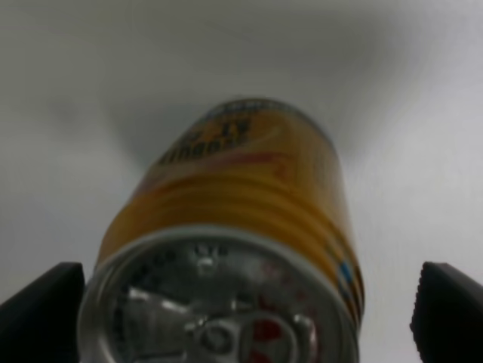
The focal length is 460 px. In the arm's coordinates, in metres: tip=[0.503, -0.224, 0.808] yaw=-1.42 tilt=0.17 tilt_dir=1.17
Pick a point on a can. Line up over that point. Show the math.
Can: pixel (227, 261)
Where the gripper would land: (252, 296)
Error right in the picture ≈ -0.002 m
Error up in the picture ≈ 0.025 m
Picture right, in the arm's axes = (cos(yaw), sin(yaw)) = (cos(-1.42), sin(-1.42)) = (0.150, -0.989)
Picture up, in the arm's axes = (-sin(yaw), cos(yaw)) = (0.989, 0.150)
Move = error right * picture right + error up * picture up = -0.002 * (0.150, -0.989) + 0.025 * (0.989, 0.150) = (0.024, 0.006) m
New position = tip + move = (0.503, -0.224) + (0.024, 0.006) = (0.527, -0.218) m
Length of the move = sqrt(0.024^2 + 0.006^2) = 0.025 m
Lined up before the move (within 0.02 m)? 0.025 >= 0.02, so no
